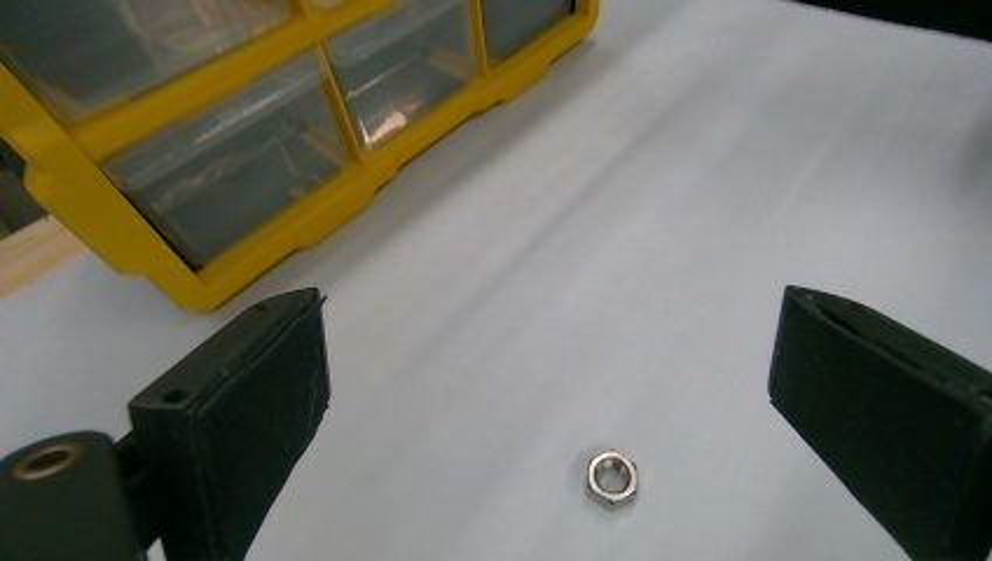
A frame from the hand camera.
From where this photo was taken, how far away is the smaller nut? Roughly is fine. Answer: 9 inches
